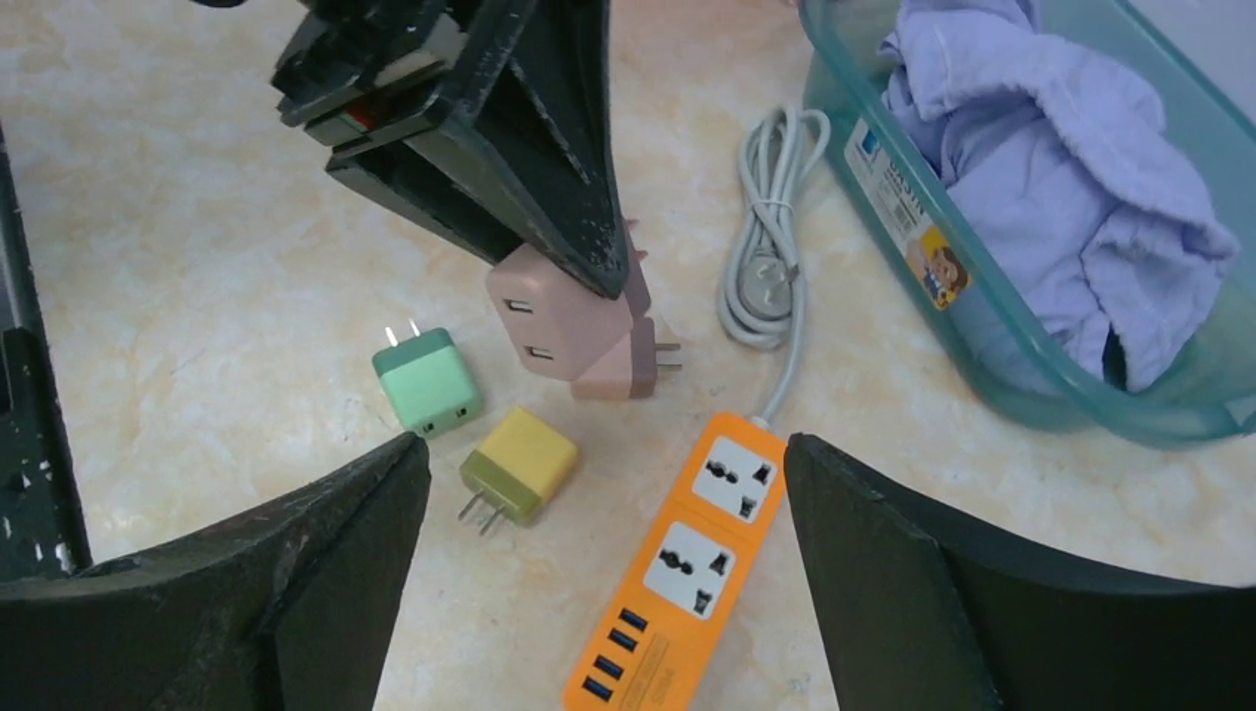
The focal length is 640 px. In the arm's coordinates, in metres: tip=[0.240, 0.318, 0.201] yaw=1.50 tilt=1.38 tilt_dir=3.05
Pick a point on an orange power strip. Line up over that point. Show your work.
Orange power strip: at (652, 645)
Spot straight below the gripper: (561, 586)
Error right in the image ≈ 0.038 m
Error up in the image ≈ -0.027 m
Image right, in the arm's axes = (cos(yaw), sin(yaw)) = (cos(1.50), sin(1.50)) = (0.071, 0.997)
Image up, in the arm's axes = (-sin(yaw), cos(yaw)) = (-0.997, 0.071)
Move = error right × image right + error up × image up = 0.038 × (0.071, 0.997) + (-0.027) × (-0.997, 0.071) = (0.030, 0.036) m
New position = tip + move = (0.240, 0.318) + (0.030, 0.036) = (0.270, 0.354) m
Length of the move = √(0.030² + 0.036²) = 0.047 m
Lined up to begin with (within 0.02 m)? 0.047 ≥ 0.02, so no
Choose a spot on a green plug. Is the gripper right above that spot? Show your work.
Green plug: at (421, 366)
Spot straight below the gripper: (561, 586)
Error right in the image ≈ -0.078 m
Error up in the image ≈ 0.100 m
Image right, in the arm's axes = (cos(yaw), sin(yaw)) = (cos(1.50), sin(1.50)) = (0.071, 0.997)
Image up, in the arm's axes = (-sin(yaw), cos(yaw)) = (-0.997, 0.071)
Move = error right × image right + error up × image up = -0.078 × (0.071, 0.997) + 0.100 × (-0.997, 0.071) = (-0.105, -0.071) m
New position = tip + move = (0.240, 0.318) + (-0.105, -0.071) = (0.135, 0.247) m
Length of the move = √((-0.105)² + (-0.071)²) = 0.127 m
Lined up (within 0.02 m)? 0.127 ≥ 0.02, so no
